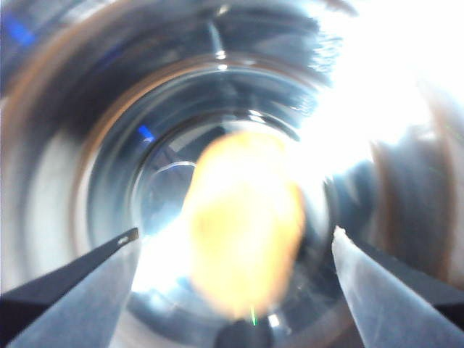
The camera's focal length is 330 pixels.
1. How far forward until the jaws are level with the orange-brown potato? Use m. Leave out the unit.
0.011
